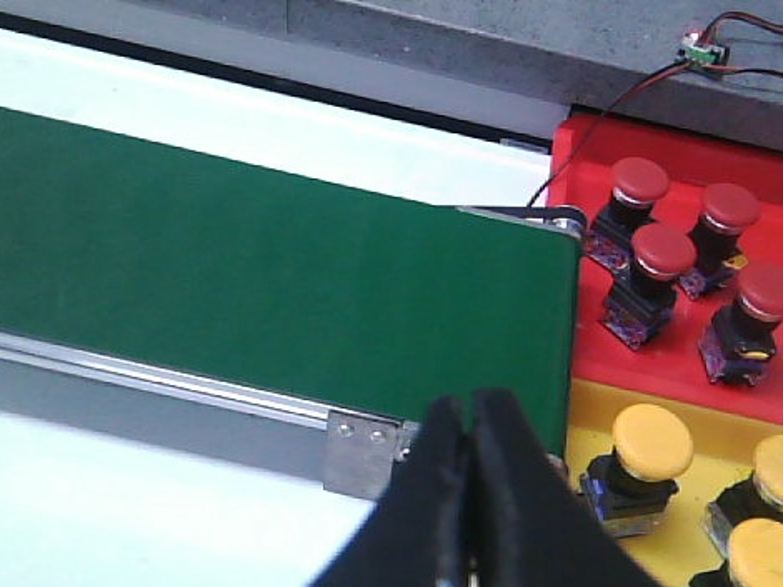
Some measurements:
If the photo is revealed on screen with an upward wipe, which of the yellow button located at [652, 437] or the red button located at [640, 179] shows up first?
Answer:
The yellow button
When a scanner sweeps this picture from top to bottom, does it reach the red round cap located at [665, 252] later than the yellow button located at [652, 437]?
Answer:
No
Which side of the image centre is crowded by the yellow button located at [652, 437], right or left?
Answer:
Right
